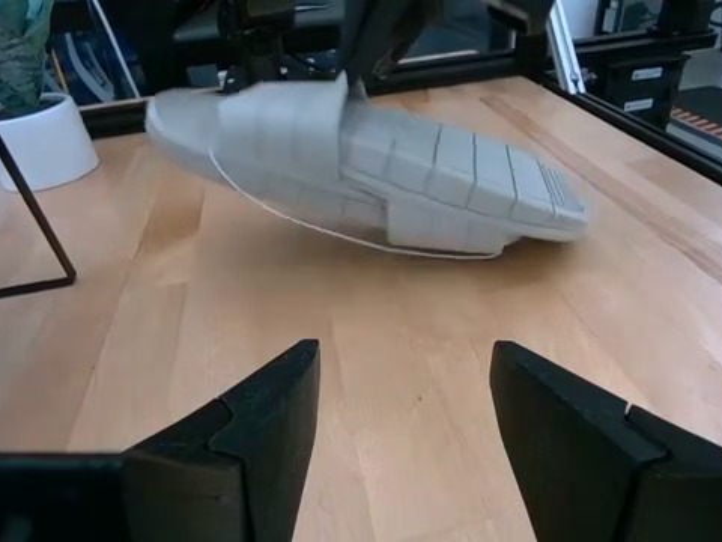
Input: What's the distance from my viewpoint to the surface at (698,80)?
Output: 3179 millimeters
Input: Along the camera's depth axis, how much farther is the surface at (620,143) than the surface at (266,163)?
Output: 185 millimeters
Input: Report the depth value at the surface at (504,401).
Output: 96 millimeters
Input: Identify whichever of the surface at (268,80) and the surface at (80,292) lies farther from the camera.
Output: The surface at (268,80)
Input: How far from the surface at (81,429) is the surface at (698,80)?
Output: 4000 millimeters
